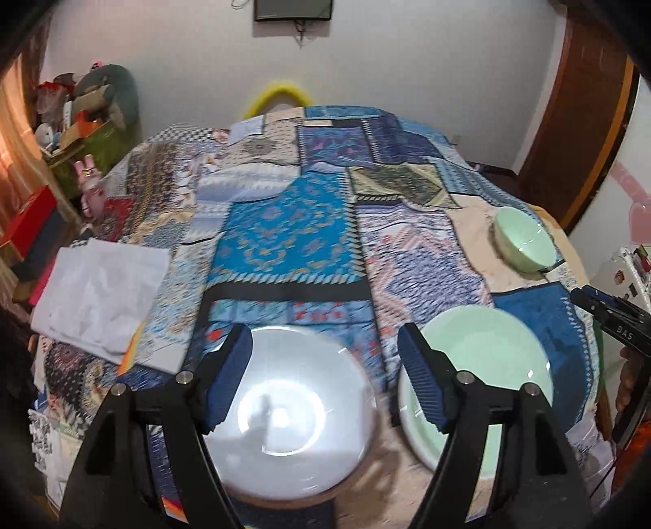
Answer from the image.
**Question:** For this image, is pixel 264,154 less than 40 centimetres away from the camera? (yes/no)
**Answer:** No

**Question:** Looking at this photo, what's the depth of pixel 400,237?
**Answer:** Pixel 400,237 sits about 34.2 centimetres away.

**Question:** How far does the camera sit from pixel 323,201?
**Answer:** It's 41.1 centimetres away.

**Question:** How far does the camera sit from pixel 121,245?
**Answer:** Around 43.9 centimetres.

